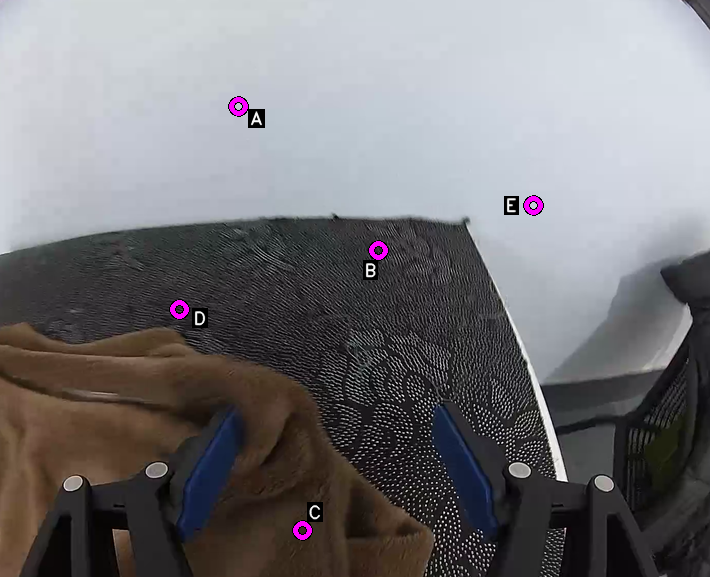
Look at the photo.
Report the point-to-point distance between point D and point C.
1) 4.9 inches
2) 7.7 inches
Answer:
2
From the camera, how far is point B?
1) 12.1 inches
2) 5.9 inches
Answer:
1
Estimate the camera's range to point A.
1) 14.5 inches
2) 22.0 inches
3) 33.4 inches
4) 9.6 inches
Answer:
4
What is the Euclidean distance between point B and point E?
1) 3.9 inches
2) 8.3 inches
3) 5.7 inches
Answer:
2
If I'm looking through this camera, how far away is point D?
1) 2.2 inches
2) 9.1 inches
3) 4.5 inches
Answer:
2
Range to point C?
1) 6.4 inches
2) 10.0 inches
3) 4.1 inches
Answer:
3
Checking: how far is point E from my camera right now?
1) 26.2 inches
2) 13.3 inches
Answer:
2
